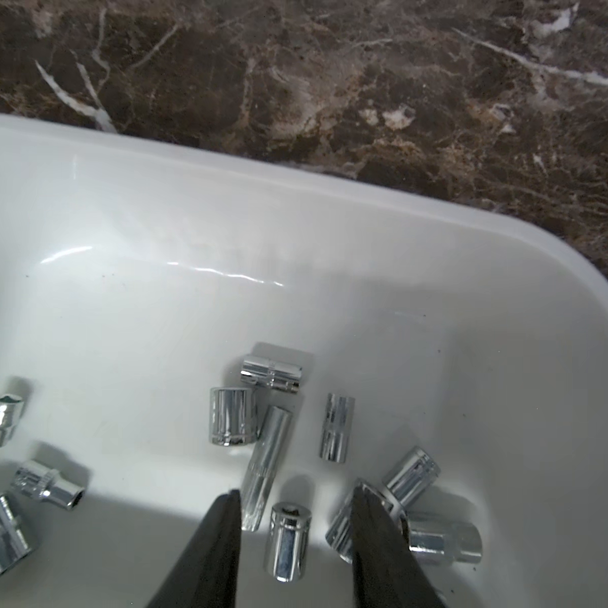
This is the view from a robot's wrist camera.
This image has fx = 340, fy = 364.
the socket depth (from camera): 13.4 centimetres
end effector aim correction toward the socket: 0.2 centimetres to the left, 4.8 centimetres down
